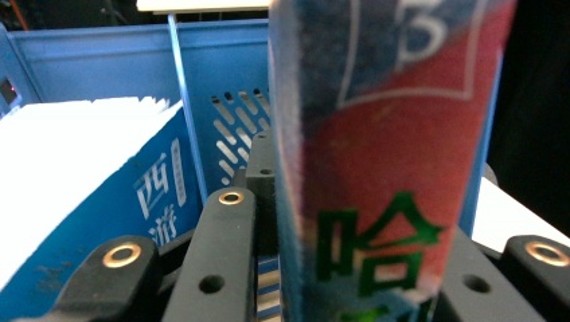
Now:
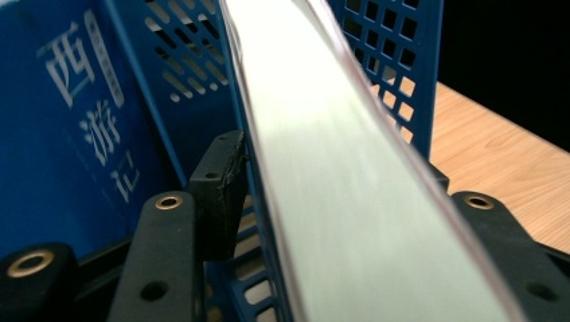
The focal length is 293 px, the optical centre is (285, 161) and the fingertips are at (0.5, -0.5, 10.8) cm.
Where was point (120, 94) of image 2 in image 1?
[183, 196]
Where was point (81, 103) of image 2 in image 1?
[154, 213]
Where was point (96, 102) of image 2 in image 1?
[164, 208]
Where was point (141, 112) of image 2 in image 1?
[196, 206]
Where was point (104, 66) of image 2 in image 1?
[176, 177]
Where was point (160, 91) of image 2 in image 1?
[215, 178]
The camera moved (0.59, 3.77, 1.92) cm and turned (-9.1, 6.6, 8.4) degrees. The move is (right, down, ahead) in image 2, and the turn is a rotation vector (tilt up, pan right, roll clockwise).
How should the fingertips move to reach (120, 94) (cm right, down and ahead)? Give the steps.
In image 1: (183, 196)
Lens distortion: small
Without the rotation = (183, 196) rotated by (9.1, -6.6, -8.4) degrees = (148, 168)
Shift in y = 168 − 94 = 74 px
Pixels from centre = 168 − 161 = 7 px
Depth = (focal length × move down − pixels from centre × move ahead) ÷ shift = (293 × 3.77 − 7 × 1.92) ÷ 74 = (1104.61 − 13.44) ÷ 74 = 1091.17 ÷ 74 = 14.7 cm
Right of the camera = (x − centre x) × depth ÷ focal length = (120 − 285) × 14.7 ÷ 293 = -8.3 cm
Down from the camera = (y − centre y) × depth ÷ focal length = (94 − 161) × 14.7 ÷ 293 = -3.4 cm
Offset = (right, down, depth) − fingertips = (-8.3, -3.4, 14.7) − (0.5, -0.5, 10.8) = (-8.8, -2.9, 3.9) cm
Would closing now pinch that exact spot? no
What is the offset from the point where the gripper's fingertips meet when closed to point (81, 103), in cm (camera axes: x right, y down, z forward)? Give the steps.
In image 1: (154, 213)
Lens distortion: small
Without the rotation = (154, 213) rotated by (9.1, -6.6, -8.4) degrees = (121, 189)
Shift in y = 189 − 103 = 86 px
Pixels from centre = 189 − 161 = 28 px
Depth = (focal length × move down − pixels from centre × move ahead) ÷ shift = (293 × 3.77 − 28 × 1.92) ÷ 86 = (1104.61 − 53.76) ÷ 86 = 1050.85 ÷ 86 = 12.2 cm
Right of the camera = (x − centre x) × depth ÷ focal length = (81 − 285) × 12.2 ÷ 293 = -8.5 cm
Down from the camera = (y − centre y) × depth ÷ focal length = (103 − 161) × 12.2 ÷ 293 = -2.4 cm
Offset = (right, down, depth) − fingertips = (-8.5, -2.4, 12.2) − (0.5, -0.5, 10.8) = (-9.0, -1.9, 1.4) cm
Would closing now pinch that exact spot? no
